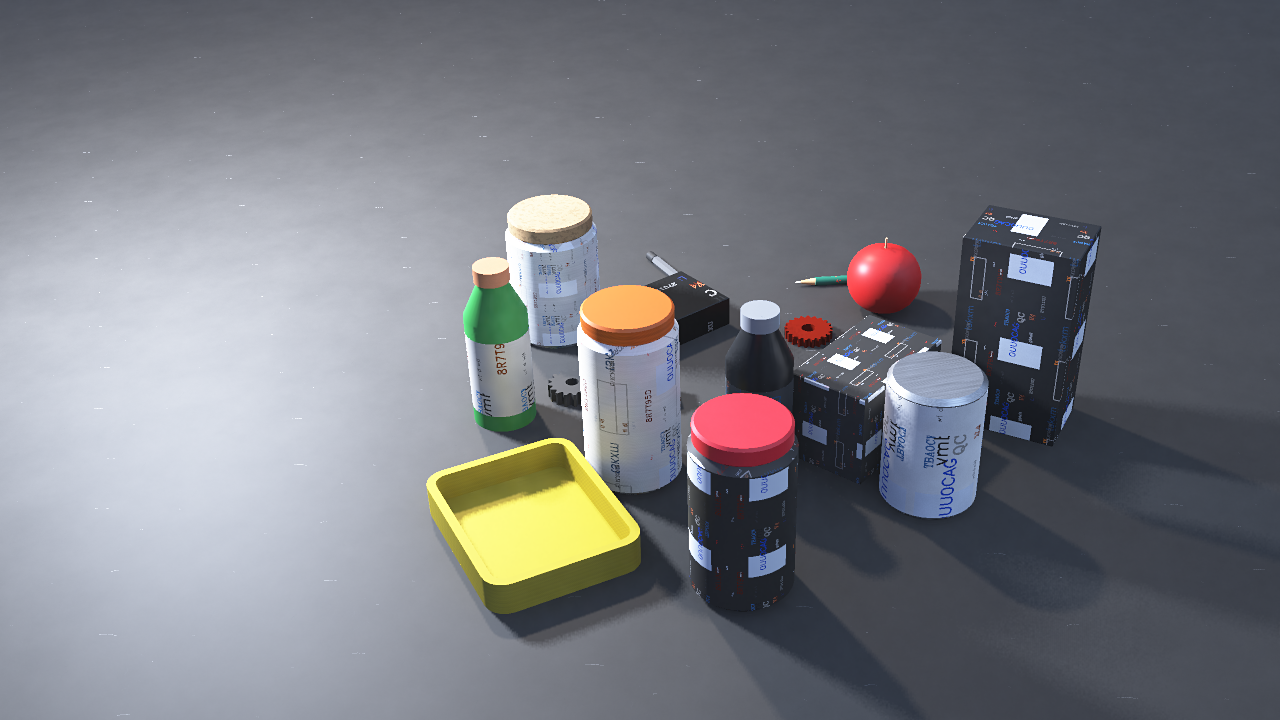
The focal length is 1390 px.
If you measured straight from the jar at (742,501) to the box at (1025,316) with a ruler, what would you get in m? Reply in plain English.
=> The distance separating the jar at (742,501) and the box at (1025,316) is roughly 0.315 meters.
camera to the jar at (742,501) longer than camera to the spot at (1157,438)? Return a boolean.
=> false
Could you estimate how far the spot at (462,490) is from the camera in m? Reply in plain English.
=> The camera is separated from the spot at (462,490) by 1.095 meters.
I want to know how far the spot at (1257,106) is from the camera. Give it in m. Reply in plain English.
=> The z-distance from the camera to the spot at (1257,106) is 1.729 meters.
